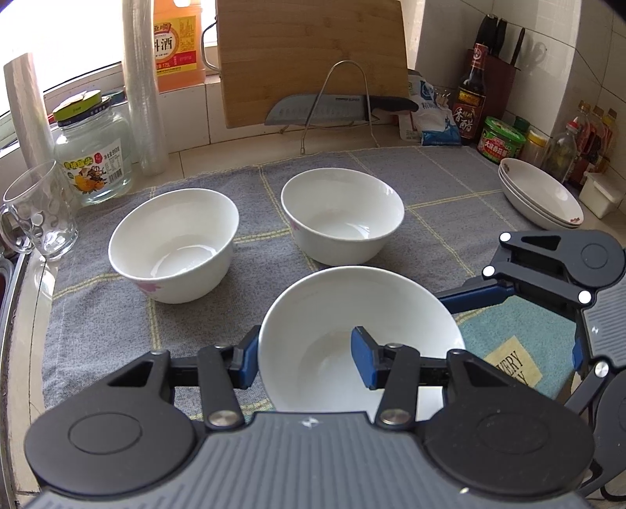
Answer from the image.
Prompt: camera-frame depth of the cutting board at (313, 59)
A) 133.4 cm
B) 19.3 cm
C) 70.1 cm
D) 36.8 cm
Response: D)

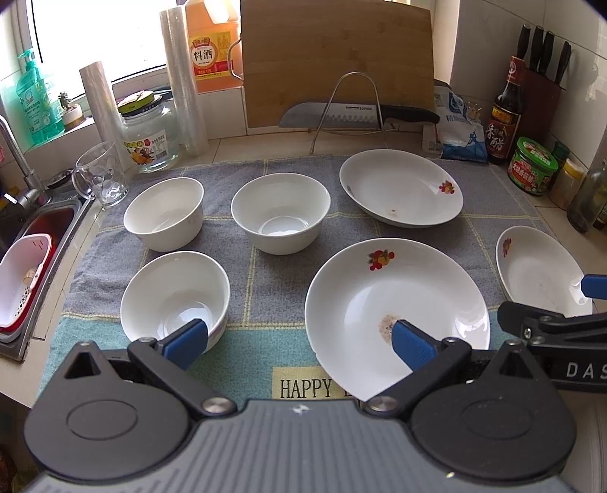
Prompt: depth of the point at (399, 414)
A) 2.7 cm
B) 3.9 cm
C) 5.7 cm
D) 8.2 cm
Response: C)

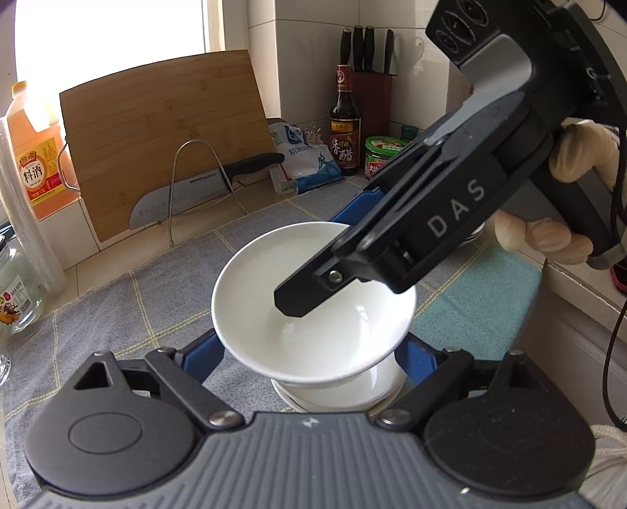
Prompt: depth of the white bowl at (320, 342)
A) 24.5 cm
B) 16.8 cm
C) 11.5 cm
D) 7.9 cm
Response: B)

